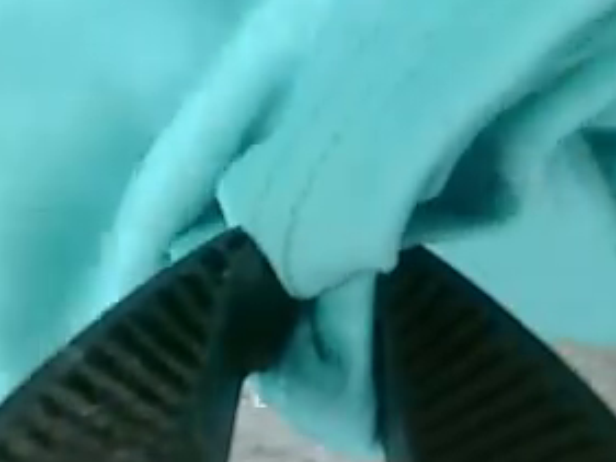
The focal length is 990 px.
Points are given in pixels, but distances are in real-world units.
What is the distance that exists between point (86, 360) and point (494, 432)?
4.2 centimetres

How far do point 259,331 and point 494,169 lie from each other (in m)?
0.044

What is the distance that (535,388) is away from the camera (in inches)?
4.02

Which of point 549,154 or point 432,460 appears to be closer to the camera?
point 432,460

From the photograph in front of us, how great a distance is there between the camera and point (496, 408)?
101mm

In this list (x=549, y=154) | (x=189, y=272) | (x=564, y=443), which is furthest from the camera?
(x=549, y=154)

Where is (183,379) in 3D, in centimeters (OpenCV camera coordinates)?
(-1.3, 1.5, 10.4)

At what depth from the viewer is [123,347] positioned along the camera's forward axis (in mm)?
108

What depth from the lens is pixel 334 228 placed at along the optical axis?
124mm

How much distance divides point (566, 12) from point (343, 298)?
0.156 ft

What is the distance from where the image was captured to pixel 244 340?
11.9cm

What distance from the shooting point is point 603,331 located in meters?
0.169

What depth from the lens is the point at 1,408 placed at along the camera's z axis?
0.328ft

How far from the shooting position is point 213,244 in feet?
0.413

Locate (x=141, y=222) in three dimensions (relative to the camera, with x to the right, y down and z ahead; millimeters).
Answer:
(-27, -2, 163)

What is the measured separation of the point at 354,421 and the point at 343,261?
20mm

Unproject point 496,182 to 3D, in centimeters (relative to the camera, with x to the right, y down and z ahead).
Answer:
(2.8, -0.7, 14.4)

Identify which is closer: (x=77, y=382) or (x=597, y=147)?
(x=77, y=382)

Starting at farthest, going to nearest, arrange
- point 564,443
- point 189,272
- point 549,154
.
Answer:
point 549,154 > point 189,272 > point 564,443

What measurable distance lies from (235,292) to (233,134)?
39 mm

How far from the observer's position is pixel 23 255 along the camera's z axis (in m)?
0.172

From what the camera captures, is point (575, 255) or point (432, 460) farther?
point (575, 255)
